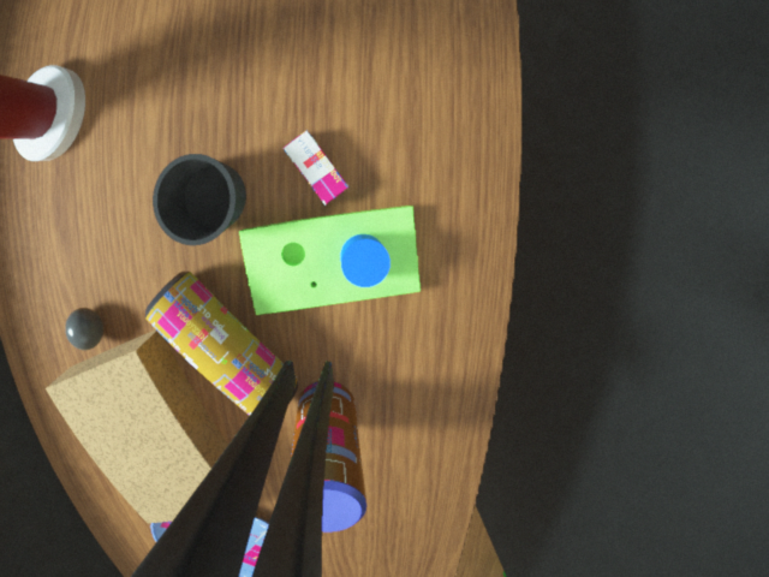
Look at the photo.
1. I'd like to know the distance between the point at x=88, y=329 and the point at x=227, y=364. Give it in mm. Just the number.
145
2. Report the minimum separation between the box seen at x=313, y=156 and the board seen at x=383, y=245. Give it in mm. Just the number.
10
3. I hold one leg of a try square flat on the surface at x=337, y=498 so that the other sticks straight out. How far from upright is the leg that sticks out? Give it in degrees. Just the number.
1
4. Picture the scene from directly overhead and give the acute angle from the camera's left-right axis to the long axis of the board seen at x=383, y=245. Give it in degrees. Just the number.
6
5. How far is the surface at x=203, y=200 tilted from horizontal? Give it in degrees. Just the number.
0
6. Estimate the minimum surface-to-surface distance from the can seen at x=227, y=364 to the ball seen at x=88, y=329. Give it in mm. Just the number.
66
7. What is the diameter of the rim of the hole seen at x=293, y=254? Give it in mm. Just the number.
19
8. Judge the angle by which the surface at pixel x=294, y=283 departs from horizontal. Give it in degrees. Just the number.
0
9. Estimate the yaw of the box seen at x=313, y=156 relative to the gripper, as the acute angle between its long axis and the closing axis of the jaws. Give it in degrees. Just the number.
56
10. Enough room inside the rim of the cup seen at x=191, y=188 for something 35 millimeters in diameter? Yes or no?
yes
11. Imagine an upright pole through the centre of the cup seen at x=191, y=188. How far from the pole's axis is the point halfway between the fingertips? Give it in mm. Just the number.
107
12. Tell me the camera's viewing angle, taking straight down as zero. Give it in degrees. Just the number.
18
